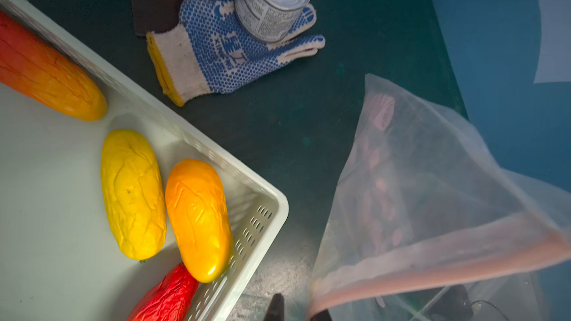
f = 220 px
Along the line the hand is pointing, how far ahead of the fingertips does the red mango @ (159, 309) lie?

6.8 cm along the approach axis.

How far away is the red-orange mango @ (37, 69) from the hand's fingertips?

My estimate: 26.3 cm.

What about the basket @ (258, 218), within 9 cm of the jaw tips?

No

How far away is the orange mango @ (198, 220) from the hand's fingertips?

That's about 14.9 cm.

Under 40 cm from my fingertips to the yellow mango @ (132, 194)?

Yes

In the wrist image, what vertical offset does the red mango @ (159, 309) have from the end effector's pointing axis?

Jog 11.2 cm down.

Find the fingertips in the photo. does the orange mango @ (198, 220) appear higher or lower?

In the photo, the orange mango @ (198, 220) appears higher than the fingertips.

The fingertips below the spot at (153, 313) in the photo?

No.

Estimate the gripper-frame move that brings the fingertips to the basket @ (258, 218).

Shift 4.3 cm left, 6.6 cm down and 13.5 cm forward.

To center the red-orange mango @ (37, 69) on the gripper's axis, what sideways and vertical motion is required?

Move 21.2 cm left and 7.9 cm up.

